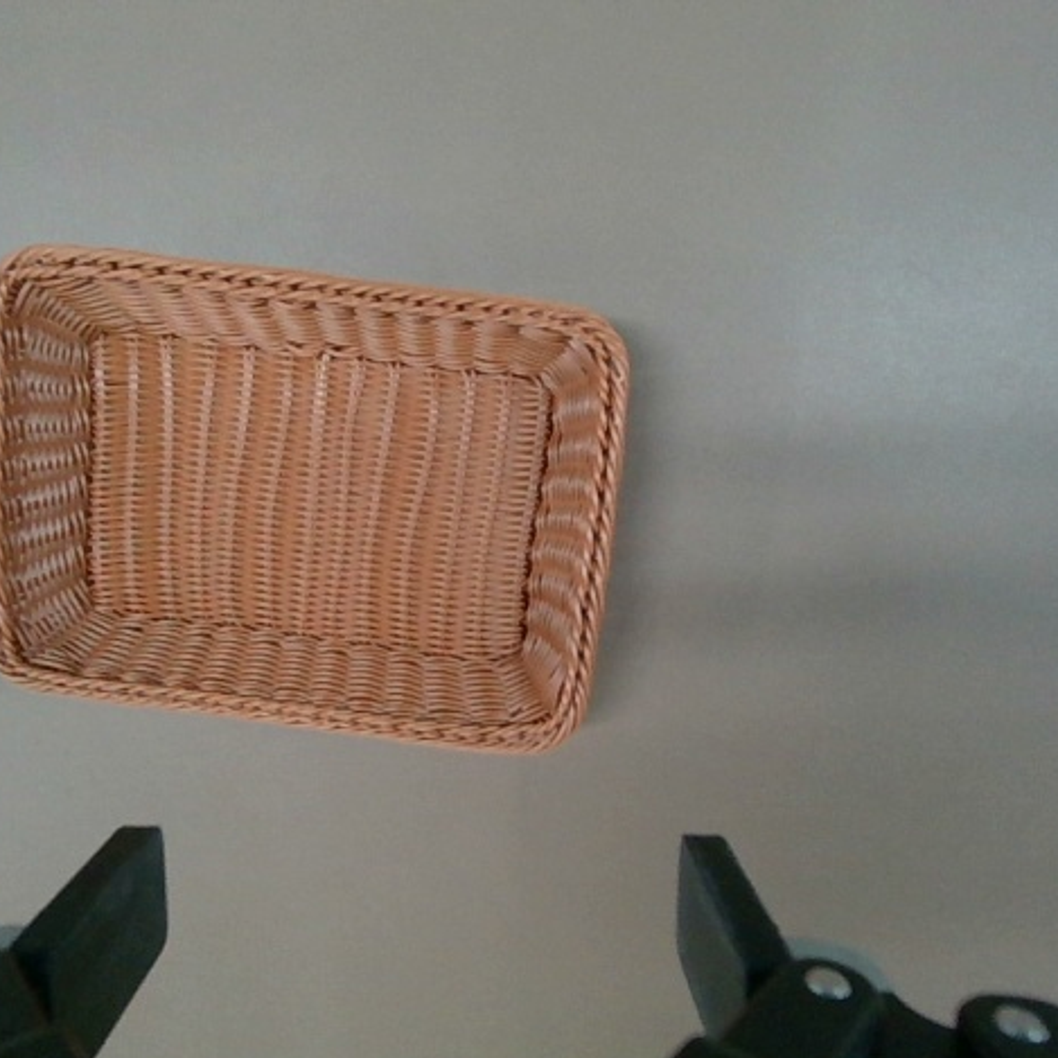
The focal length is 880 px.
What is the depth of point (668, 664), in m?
0.547
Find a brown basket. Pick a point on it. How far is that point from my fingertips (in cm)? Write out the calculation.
Where the fingertips would meet: at (423, 881), depth ≈ 16.4 cm
Brown basket: at (283, 495), depth ≈ 53.3 cm
Forward = object depth - fingertip depth = 53.3 - 16.4 = 36.9 cm
Right of the fingertips ≈ -10.9 cm
Down from the fingertips ≈ -9.6 cm
Total distance = √(forward² + right² + down²) = √(36.9² + (-10.9)² + (-9.6)²) = 39.7 cm
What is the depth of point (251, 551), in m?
0.540
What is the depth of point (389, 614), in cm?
54.4
